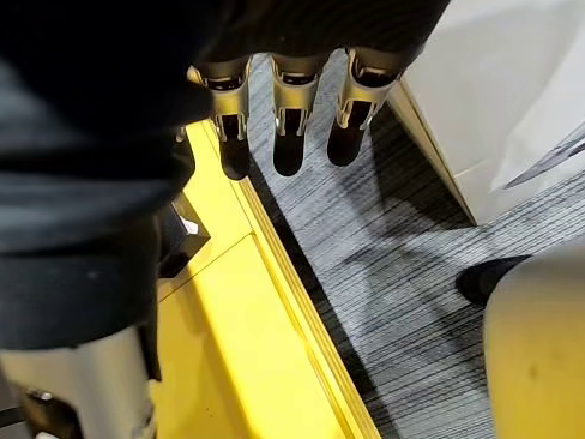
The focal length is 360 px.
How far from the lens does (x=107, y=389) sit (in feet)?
0.212

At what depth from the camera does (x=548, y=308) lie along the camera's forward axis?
0.543 feet

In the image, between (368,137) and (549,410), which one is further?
(368,137)

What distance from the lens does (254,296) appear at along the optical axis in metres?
0.478

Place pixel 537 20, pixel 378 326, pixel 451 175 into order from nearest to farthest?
1. pixel 537 20
2. pixel 451 175
3. pixel 378 326

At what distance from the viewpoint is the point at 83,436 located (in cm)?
6.8

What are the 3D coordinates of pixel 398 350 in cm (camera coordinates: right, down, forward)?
(17.1, 21.5, 60.4)

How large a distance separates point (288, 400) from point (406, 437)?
10.63 inches

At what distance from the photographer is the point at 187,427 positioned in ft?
1.647

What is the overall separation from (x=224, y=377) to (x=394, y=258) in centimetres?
32.6

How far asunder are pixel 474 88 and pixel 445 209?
44.9cm

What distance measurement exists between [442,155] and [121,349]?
21.7 cm

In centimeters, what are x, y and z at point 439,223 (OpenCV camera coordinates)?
(22.7, 0.7, 58.7)

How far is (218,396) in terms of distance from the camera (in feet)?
1.594

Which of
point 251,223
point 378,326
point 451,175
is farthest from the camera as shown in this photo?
point 378,326

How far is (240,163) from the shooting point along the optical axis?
167 millimetres

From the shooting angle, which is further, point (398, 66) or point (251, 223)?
point (251, 223)

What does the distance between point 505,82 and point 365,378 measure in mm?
564

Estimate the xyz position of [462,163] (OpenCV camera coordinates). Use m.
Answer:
(0.116, -0.038, 0.262)

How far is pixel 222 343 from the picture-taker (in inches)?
19.41

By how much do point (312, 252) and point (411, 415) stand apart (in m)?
0.310

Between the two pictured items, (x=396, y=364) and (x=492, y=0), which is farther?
(x=396, y=364)

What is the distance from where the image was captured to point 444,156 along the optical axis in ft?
0.770
